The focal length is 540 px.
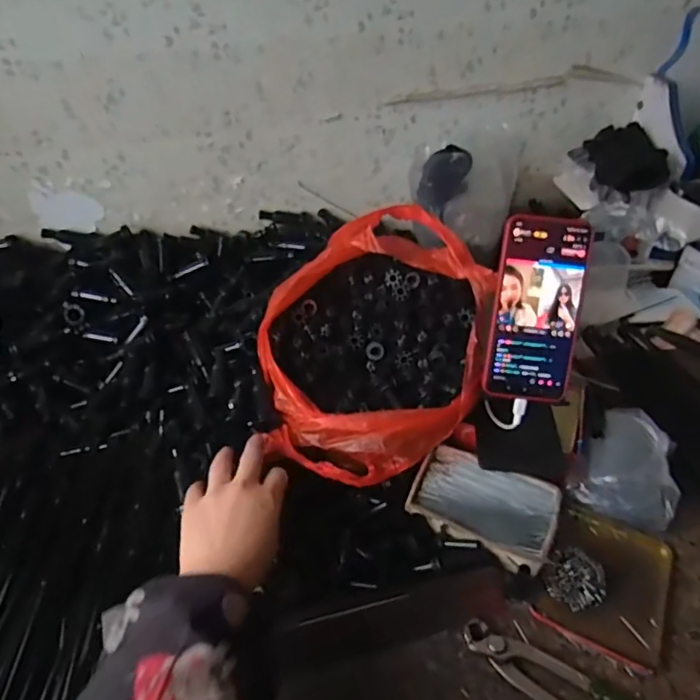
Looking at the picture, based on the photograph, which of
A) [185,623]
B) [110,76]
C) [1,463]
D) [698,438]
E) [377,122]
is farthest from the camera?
[377,122]

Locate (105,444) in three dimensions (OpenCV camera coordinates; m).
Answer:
(-0.232, 0.090, 0.517)

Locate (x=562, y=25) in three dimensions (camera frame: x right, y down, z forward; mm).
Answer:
(273, -417, 700)

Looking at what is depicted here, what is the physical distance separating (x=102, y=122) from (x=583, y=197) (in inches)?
25.79

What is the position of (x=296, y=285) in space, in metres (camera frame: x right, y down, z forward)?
(-0.056, -0.067, 0.564)

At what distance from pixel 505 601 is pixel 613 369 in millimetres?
332

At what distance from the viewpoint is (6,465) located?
450 millimetres

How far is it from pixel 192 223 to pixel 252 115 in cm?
16.8

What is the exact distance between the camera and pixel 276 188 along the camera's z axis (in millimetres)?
753

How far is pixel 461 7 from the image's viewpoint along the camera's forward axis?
2.154 feet

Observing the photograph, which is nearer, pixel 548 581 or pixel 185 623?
pixel 185 623

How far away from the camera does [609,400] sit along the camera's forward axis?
2.110 ft

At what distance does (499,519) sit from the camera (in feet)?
1.630

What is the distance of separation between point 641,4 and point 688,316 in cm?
41.4

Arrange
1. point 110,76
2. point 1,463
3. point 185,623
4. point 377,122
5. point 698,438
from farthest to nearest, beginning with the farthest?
point 377,122 → point 110,76 → point 698,438 → point 1,463 → point 185,623

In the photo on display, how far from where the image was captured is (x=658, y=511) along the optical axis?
0.497m

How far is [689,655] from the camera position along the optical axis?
432mm

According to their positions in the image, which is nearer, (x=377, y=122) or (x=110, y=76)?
(x=110, y=76)

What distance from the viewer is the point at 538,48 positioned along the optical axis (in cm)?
71.4

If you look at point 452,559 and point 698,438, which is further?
point 698,438

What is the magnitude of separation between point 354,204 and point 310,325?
11.70 inches

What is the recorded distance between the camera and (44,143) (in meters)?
0.653

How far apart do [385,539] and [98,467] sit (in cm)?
26.5
